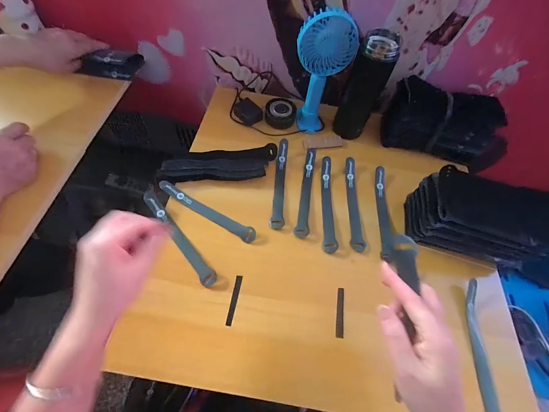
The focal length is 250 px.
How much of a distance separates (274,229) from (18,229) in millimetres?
393

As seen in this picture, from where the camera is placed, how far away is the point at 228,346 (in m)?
0.353

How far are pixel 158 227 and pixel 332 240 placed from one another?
10.99 inches

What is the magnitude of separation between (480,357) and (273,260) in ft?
1.119

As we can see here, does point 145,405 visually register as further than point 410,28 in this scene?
Yes

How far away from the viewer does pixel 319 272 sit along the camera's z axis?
419 millimetres

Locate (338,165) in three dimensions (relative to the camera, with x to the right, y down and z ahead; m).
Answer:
(0.135, -0.086, 0.532)

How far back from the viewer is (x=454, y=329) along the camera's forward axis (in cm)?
40.5

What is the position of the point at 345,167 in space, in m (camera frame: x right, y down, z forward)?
(0.149, -0.080, 0.530)

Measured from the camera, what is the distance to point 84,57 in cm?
56.7

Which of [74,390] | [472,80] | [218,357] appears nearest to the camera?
[74,390]

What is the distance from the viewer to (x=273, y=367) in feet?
1.175

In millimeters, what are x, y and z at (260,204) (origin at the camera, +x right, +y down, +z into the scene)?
(-26, -3, 476)

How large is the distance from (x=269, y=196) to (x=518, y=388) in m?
0.499

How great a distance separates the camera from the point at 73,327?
0.773 feet

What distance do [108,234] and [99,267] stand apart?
3.2 centimetres

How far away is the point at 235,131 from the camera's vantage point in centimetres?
57.5

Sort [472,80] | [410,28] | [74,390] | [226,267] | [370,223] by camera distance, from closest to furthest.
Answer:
[74,390] < [226,267] < [370,223] < [410,28] < [472,80]

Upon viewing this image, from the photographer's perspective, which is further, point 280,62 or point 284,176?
point 280,62

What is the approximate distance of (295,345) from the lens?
1.237 feet

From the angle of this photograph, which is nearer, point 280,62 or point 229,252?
point 229,252

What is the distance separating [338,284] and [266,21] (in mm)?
560

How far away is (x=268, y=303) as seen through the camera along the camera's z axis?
0.394 meters
